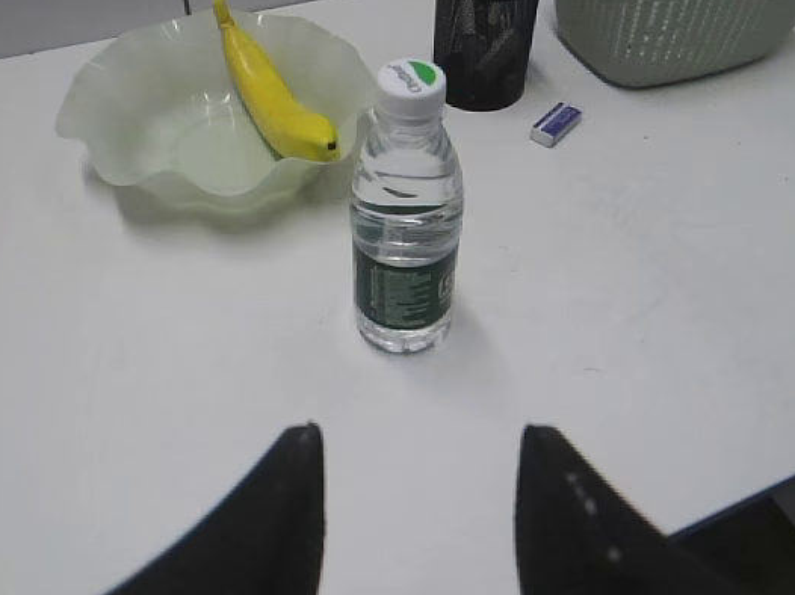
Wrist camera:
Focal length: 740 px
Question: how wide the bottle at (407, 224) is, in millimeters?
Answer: 56mm

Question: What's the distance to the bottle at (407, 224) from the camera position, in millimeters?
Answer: 356mm

